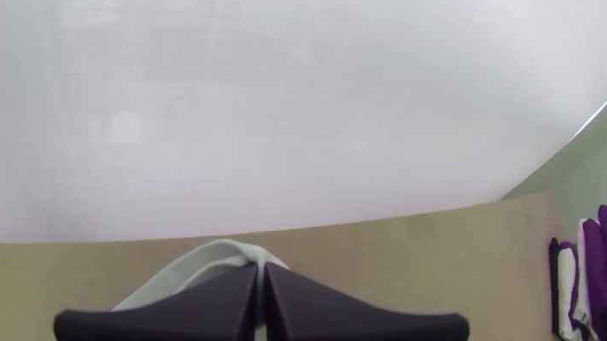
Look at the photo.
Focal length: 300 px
Estimate the real-world distance between point 107,265 and point 254,59.
Answer:
roughly 20.3 cm
point 254,59 or point 187,40 nearer to camera
Answer:
Point 187,40 sits closer.
Range to point 231,80?
Answer:
I'd estimate 25.6 cm.
Which has the larger depth value, point 107,265 or point 125,173?
Answer:
Point 125,173 is deeper.
camera to point 396,274 longer than camera to point 333,220?
Answer:
No.
Length of the straight line joining point 333,220 and point 231,80?
Answer:
About 24.8 cm, straight-line.
